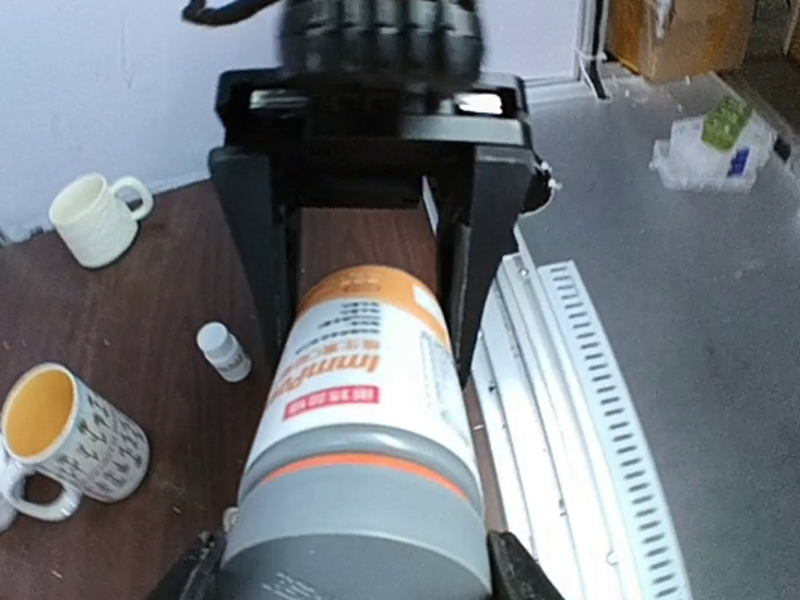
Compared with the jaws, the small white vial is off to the left.
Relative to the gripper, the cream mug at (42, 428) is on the left.
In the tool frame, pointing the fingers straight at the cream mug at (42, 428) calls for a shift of 28.0 cm left and 17.8 cm down.
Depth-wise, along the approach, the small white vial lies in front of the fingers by 31.2 cm.
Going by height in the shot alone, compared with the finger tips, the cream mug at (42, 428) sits higher.
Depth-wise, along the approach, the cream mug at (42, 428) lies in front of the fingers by 24.3 cm.
